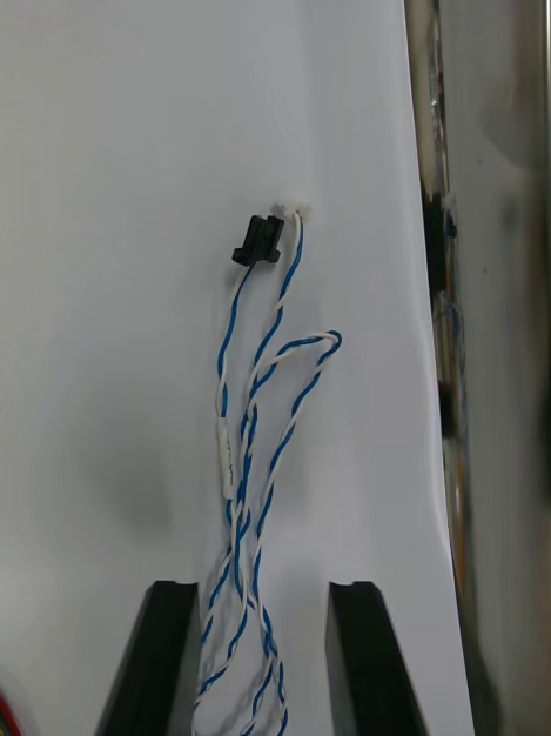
Q: What depth would a depth sensor at the camera report for the spot at (135,172)?
A) 47 centimeters B) 10 centimeters C) 101 centimeters D) 22 centimeters
A: B)
Q: Report the depth value at the spot at (210,446).
A) 12 centimeters B) 21 centimeters
A: A)
Q: How much distance separates the camera from the metal tray at pixel (488,348)?
A) 52 centimeters B) 11 centimeters C) 31 centimeters D) 19 centimeters
A: B)
Q: the depth at the spot at (60,259)?
A) 5 centimeters B) 7 centimeters C) 10 centimeters
A: C)
Q: Would you say the spot at (340,362) lies more than 5 centimeters from where the camera is?
A) Yes B) No
A: A)
Q: The spot at (222,494) — depth?
A) 8 centimeters B) 12 centimeters
A: B)
